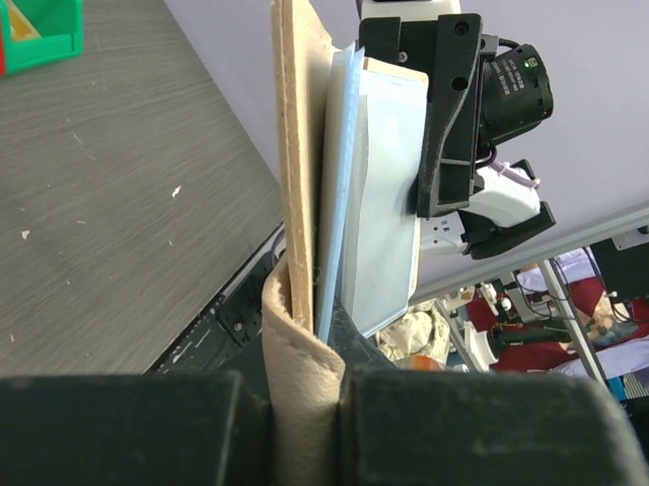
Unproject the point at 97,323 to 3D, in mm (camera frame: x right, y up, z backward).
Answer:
(-242, -86, -461)

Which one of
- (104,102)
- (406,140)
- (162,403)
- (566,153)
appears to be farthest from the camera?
(566,153)

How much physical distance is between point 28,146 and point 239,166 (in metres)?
0.381

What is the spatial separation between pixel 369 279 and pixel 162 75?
674mm

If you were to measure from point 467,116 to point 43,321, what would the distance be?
41.7 cm

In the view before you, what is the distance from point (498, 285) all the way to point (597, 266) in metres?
0.436

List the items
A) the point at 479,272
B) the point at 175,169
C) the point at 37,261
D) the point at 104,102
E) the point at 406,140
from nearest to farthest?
the point at 406,140
the point at 37,261
the point at 104,102
the point at 175,169
the point at 479,272

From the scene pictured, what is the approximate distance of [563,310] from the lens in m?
0.990

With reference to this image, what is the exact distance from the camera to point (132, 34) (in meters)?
0.693

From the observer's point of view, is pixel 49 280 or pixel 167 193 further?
pixel 167 193

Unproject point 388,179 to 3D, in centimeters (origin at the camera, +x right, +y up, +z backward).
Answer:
(2.6, 2.5, -17.6)

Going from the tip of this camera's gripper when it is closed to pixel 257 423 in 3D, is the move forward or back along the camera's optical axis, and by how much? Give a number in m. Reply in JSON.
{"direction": "back", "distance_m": 0.102}

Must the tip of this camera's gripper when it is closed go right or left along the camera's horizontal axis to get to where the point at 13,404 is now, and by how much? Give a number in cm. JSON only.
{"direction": "left", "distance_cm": 1.8}

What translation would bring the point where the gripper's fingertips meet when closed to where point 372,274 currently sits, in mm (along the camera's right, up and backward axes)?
(25, 5, -34)

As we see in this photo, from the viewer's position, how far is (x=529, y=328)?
1.386m

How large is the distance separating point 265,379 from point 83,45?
0.679m

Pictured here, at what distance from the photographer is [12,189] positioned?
0.437 m

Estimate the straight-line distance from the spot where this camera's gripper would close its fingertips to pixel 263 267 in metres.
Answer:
0.602

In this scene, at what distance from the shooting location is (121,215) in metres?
0.540

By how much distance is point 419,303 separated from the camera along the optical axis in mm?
1029

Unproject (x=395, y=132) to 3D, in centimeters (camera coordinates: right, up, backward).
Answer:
(2.8, 4.3, -17.2)

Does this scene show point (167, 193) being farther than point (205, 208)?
No

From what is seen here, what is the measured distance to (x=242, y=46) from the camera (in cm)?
82.6

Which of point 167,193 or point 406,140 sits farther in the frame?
point 167,193

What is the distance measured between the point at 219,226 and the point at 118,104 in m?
0.225

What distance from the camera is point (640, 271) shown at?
2.967 feet

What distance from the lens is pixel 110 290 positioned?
489mm
